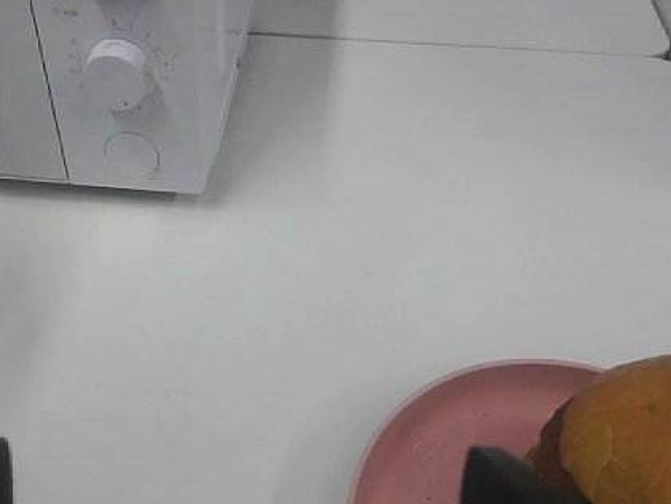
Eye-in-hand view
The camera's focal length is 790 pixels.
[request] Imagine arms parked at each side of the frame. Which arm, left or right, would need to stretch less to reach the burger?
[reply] Right
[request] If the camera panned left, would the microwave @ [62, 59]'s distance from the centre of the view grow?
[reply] No
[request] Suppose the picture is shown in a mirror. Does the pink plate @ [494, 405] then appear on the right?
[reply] No
